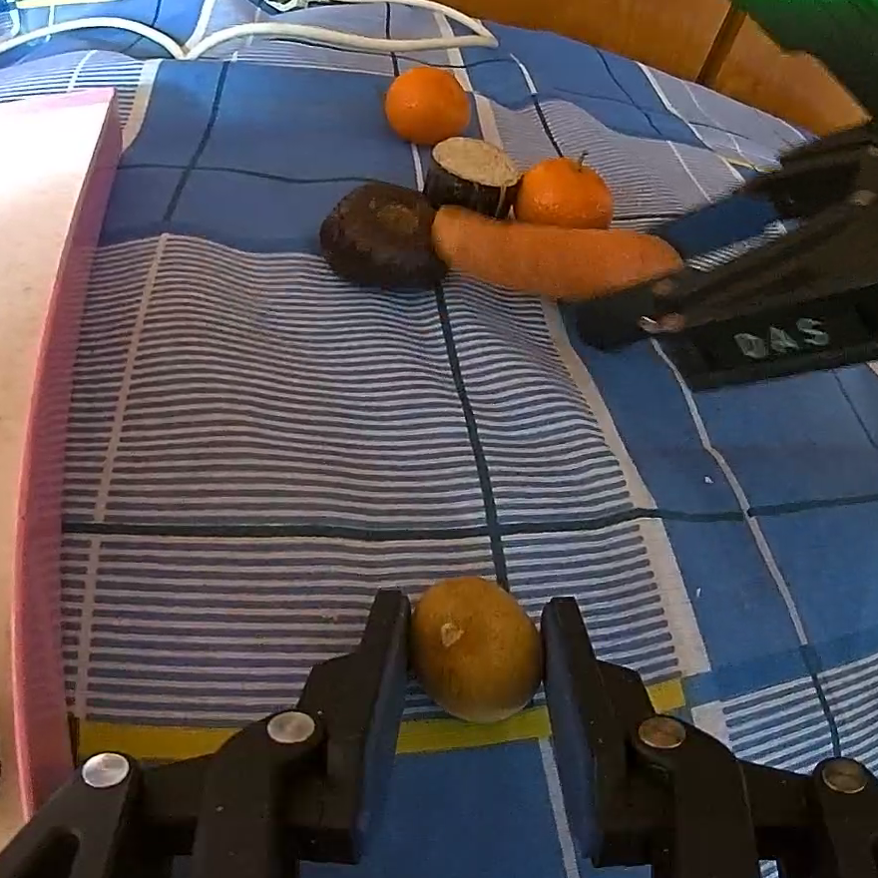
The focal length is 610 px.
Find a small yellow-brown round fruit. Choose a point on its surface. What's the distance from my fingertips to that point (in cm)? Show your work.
Where the fingertips would meet: at (470, 611), depth: about 13.1 cm
Small yellow-brown round fruit: at (474, 641), depth: about 10.6 cm
Ahead = object depth - fingertip depth = 10.6 - 13.1 = -2.5 cm
Right of the fingertips: about 0.1 cm
Down from the fingertips: about -0.1 cm
Total distance = sqrt(ahead^2 + right^2 + down^2) = sqrt((-2.5)^2 + 0.1^2 + (-0.1)^2) = 2.5 cm
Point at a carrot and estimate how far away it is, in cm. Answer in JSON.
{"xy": [557, 262], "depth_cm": 18.3}
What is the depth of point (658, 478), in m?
0.166
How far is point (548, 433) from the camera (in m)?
0.166
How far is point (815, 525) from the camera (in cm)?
16.9
